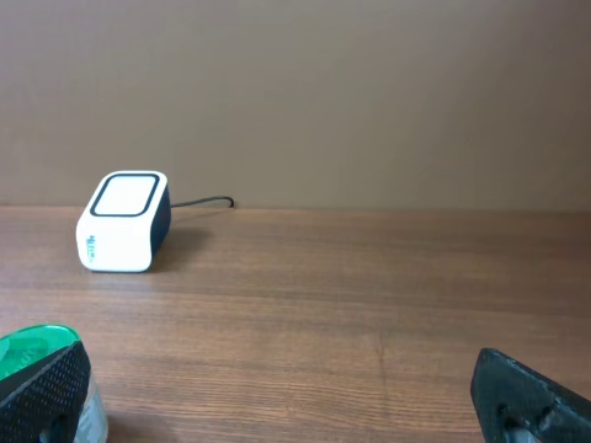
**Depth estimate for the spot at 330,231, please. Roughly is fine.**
57 cm

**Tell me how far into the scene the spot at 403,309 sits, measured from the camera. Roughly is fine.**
41 cm

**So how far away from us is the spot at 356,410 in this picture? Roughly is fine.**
30 cm

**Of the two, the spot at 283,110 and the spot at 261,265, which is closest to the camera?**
the spot at 261,265

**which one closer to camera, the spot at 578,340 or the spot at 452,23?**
the spot at 578,340

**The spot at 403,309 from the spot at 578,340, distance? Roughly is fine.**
16 cm

